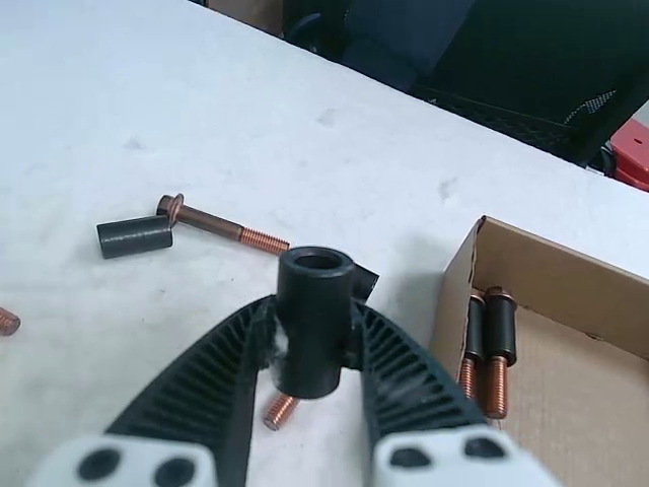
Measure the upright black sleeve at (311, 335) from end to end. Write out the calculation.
True size: about 4.4 cm
Edges: (307, 398), (319, 247)
Size in pixels = sqrt((319 - 307)^2 + (398 - 247)^2) = 151 px
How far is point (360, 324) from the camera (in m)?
0.121
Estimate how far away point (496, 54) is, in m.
0.589
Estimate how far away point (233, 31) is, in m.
0.441
